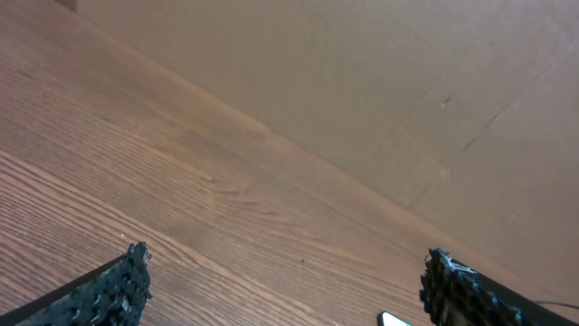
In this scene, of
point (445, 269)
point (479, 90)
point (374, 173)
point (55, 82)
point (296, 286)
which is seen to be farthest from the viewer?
point (374, 173)

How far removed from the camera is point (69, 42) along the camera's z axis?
1.596 ft

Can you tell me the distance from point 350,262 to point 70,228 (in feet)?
1.072

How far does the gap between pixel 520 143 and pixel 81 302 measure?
0.726m

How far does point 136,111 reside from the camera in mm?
429

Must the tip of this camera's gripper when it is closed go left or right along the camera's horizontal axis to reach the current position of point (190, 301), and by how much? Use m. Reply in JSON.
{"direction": "left", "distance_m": 0.085}

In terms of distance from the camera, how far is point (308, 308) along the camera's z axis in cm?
31.0

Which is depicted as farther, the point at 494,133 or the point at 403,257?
the point at 494,133

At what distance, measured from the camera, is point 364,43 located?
21.31 inches

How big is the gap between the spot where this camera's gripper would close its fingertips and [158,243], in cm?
22.8

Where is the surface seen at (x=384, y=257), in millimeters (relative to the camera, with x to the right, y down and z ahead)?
(149, 148, 463)

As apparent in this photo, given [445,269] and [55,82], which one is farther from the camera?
[55,82]

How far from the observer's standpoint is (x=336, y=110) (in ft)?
1.964

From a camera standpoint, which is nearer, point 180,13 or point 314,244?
point 314,244

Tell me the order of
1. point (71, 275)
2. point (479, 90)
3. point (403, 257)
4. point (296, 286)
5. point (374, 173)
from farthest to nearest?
point (374, 173) > point (479, 90) > point (403, 257) > point (296, 286) > point (71, 275)

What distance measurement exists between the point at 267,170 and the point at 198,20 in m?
0.326

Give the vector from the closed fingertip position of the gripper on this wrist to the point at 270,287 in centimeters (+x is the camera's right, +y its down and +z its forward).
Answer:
(-2.0, 9.5, 21.1)

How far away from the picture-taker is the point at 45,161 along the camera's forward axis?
0.287 meters

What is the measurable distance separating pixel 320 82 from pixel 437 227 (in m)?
0.420

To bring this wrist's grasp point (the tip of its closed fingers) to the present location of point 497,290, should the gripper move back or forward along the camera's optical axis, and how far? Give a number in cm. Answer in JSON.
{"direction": "back", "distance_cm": 2.7}

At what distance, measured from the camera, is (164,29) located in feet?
1.892

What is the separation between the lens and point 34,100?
344 millimetres

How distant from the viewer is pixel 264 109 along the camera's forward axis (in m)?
0.617

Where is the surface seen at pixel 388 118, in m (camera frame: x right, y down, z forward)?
(0.198, -0.092, 0.592)

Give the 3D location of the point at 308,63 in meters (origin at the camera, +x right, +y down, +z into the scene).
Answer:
(0.036, -0.193, 0.568)

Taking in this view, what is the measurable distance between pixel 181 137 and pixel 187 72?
231 millimetres

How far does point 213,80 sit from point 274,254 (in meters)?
0.404
